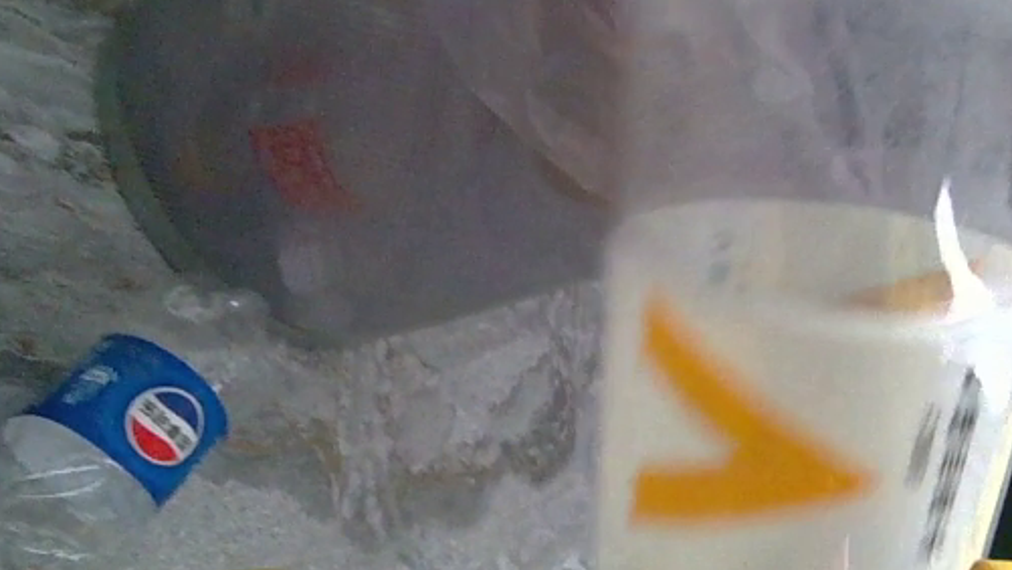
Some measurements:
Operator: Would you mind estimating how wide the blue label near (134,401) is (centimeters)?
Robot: 5.1 cm
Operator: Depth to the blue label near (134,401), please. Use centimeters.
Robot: 26.6 cm
